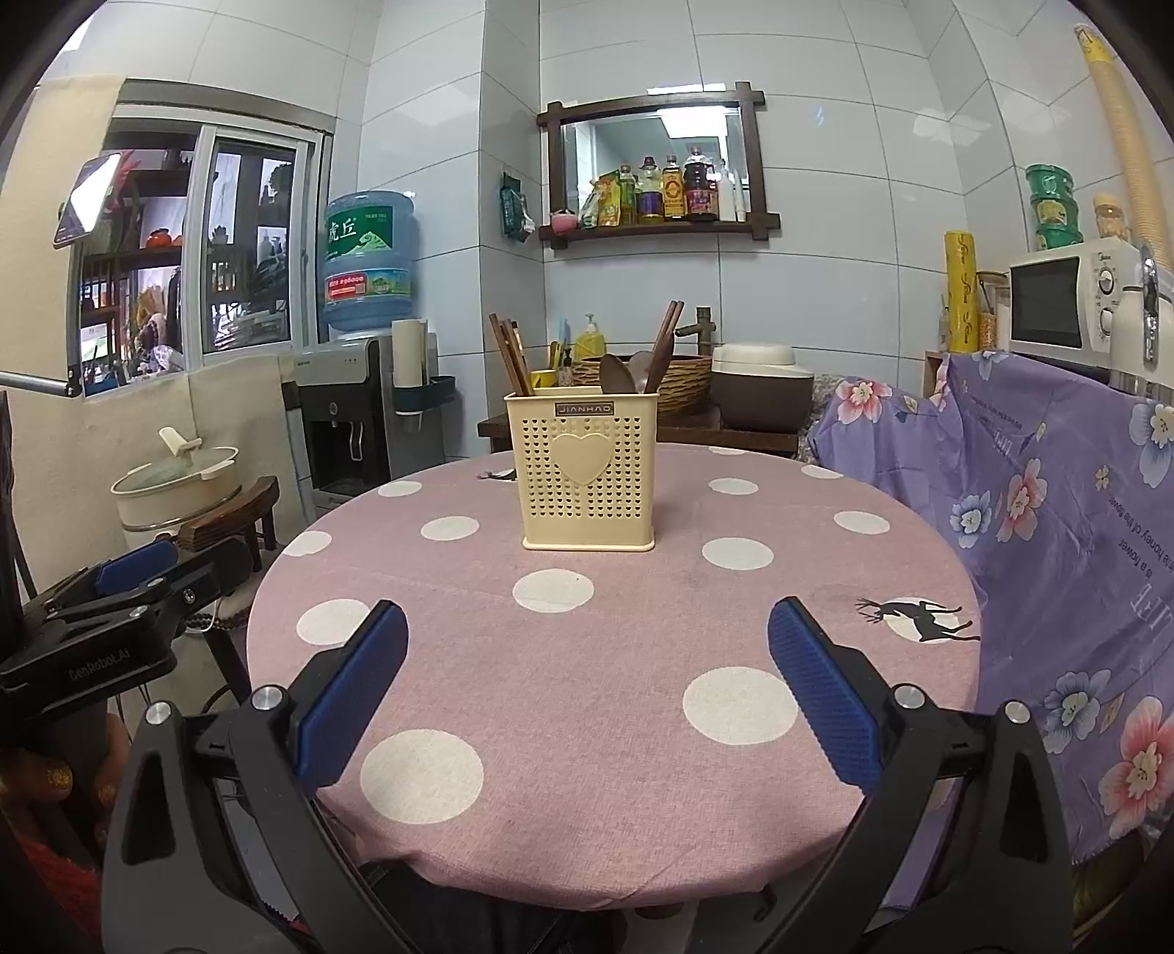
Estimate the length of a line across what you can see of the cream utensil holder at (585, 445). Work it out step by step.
True span ≈ 13.0 cm
Opposite edges: (516, 468), (653, 468)
Apparent span = 653 - 516 = 137 px
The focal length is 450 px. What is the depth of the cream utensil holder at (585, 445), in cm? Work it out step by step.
Depth = focal length * true span / apparent span = 450 * 13.0 / 137 = 42.7 cm
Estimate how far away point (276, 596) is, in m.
0.351
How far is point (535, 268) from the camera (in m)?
1.385
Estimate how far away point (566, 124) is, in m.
1.238
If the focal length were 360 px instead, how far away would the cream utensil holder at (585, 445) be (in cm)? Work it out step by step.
Depth = focal length * true span / apparent span = 360 * 13.0 / 137 = 34.2 cm
